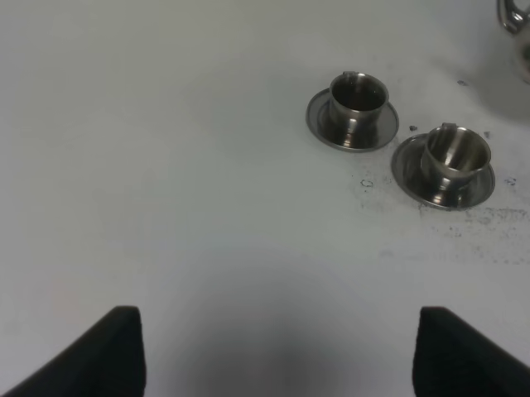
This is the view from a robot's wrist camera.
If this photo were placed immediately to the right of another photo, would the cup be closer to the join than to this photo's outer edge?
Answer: No
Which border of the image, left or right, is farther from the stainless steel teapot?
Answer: Left
